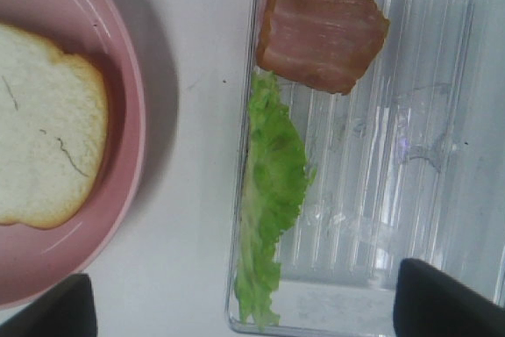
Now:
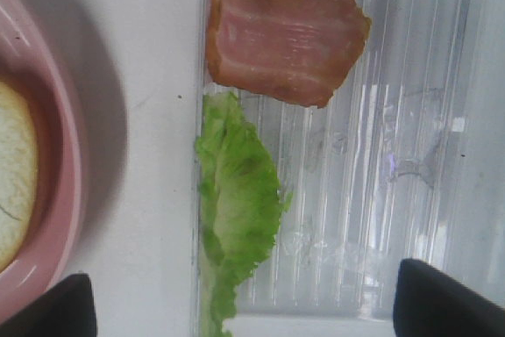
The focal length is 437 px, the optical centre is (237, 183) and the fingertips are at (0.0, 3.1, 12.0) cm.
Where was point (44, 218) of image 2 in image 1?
[104, 179]
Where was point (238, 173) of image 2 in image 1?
[272, 147]
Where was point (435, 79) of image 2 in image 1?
[443, 75]
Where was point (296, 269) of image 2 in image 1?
[317, 238]
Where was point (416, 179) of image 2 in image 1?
[424, 162]
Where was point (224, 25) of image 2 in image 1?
[268, 21]
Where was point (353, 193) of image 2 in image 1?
[370, 172]
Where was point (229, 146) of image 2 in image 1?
[267, 121]
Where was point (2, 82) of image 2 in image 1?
[83, 58]
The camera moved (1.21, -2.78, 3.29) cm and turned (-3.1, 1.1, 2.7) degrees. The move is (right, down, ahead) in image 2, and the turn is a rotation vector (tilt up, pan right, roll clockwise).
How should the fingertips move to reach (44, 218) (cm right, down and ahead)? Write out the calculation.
Same point in image 1: (104, 179)
Lens distortion: small
Without the rotation = (104, 179) rotated by (3.1, -1.1, -2.7) degrees = (94, 162)
Parallax in y = 162 − 218 = -56 px
Pixels from centre = 162 − 183 = -21 px
Depth = (focal length × move down − pixels from centre × move ahead) ÷ parallax = (437 × (-2.78) − (-21) × 3.29) ÷ (-56) = (-1214.86 − (-69.09)) ÷ (-56) = -1145.77 ÷ (-56) = 20.5 cm
Right of the camera = (x − centre x) × depth ÷ focal length = (44 − 237) × 20.5 ÷ 437 = -9.1 cm
Down from the camera = (y − centre y) × depth ÷ focal length = (218 − 183) × 20.5 ÷ 437 = 1.6 cm
From the fingertips = (right, down, depth) − fingertips = (-9.1, 1.6, 20.5) − (0.0, 3.1, 12.0) = (-9.1, -1.5, 8.5) cm
If I closed now, would that point be between the fingertips? no
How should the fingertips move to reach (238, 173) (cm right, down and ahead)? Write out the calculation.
Same point in image 1: (272, 147)
Lens distortion: small
Without the rotation = (272, 147) rotated by (3.1, -1.1, -2.7) degrees = (261, 122)
Parallax in y = 122 − 173 = -51 px
Pixels from centre = 122 − 183 = -61 px
Depth = (focal length × move down − pixels from centre × move ahead) ÷ parallax = (437 × (-2.78) − (-61) × 3.29) ÷ (-51) = (-1214.86 − (-200.69)) ÷ (-51) = -1014.17 ÷ (-51) = 19.9 cm
Right of the camera = (x − centre x) × depth ÷ focal length = (238 − 237) × 19.9 ÷ 437 = 0.0 cm
Down from the camera = (y − centre y) × depth ÷ focal length = (173 − 183) × 19.9 ÷ 437 = -0.5 cm
From the fingertips = (right, down, depth) − fingertips = (0.0, -0.5, 19.9) − (0.0, 3.1, 12.0) = (0.0, -3.6, 7.9) cm
If I closed now, would that point be between the fingertips? no
